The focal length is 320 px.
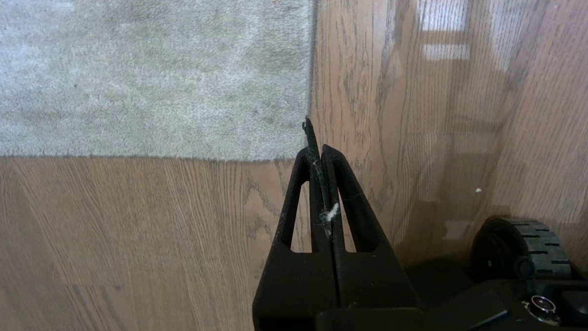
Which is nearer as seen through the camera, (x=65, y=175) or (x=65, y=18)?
(x=65, y=18)

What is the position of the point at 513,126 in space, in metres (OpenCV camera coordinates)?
(0.328, -0.059, 0.473)

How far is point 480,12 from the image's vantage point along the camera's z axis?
0.41 meters

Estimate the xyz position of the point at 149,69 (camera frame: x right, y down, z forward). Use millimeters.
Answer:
(-202, -133, 440)

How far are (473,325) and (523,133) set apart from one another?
302 mm

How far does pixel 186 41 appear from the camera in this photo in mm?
424

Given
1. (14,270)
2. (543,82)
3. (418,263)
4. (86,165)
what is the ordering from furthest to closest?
(14,270) → (418,263) → (86,165) → (543,82)

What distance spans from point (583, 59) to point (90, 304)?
0.96 metres

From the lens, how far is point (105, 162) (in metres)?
0.52

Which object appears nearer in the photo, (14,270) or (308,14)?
(308,14)

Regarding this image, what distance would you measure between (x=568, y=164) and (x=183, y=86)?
599 mm

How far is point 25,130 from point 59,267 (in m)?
0.29

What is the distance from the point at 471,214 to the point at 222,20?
0.49 metres

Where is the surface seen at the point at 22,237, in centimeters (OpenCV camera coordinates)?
(-52.4, 13.8, 59.8)

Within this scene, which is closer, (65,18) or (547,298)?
(547,298)

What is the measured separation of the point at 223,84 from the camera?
44.0cm

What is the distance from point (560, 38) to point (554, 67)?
0.04 meters

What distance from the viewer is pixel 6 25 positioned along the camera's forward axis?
42.7 centimetres

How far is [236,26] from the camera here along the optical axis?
0.41 meters

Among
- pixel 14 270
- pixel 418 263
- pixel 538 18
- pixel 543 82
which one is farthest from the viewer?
pixel 14 270

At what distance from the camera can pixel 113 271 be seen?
617mm

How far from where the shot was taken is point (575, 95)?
17.82 inches

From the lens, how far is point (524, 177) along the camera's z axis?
19.95 inches
